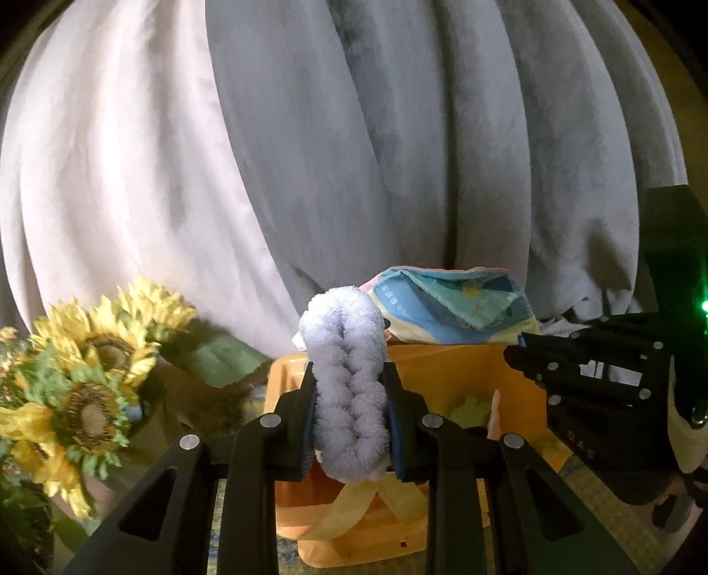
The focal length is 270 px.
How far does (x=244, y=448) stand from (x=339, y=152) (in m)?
0.227

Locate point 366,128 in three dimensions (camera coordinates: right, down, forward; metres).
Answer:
(0.015, -0.155, 0.209)

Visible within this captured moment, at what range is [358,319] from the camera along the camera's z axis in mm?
113

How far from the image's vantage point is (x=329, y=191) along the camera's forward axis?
9.03 inches

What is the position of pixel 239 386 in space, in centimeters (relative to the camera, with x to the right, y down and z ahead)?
(-15.9, 12.4, 35.5)

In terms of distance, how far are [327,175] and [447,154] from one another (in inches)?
5.38

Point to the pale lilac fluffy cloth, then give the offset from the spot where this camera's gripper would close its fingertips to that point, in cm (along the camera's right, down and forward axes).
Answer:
(347, 380), offset (-0.1, -0.4, -3.0)

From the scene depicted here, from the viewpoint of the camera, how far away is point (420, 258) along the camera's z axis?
0.285 m

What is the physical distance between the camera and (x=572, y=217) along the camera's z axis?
25.0 centimetres

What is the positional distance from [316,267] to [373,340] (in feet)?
0.613

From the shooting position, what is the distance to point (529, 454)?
0.055 meters

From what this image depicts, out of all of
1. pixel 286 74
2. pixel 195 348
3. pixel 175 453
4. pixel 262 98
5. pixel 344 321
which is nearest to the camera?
pixel 175 453

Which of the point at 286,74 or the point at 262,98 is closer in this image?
the point at 286,74

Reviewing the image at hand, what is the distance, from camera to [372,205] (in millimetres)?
237

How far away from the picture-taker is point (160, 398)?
0.194 meters

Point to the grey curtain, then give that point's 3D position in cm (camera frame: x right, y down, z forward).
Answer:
(354, 155), at (0.3, -12.7, 21.4)

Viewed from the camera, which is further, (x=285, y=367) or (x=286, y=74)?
(x=285, y=367)

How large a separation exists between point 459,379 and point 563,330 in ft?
0.764

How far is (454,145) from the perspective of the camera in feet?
0.800
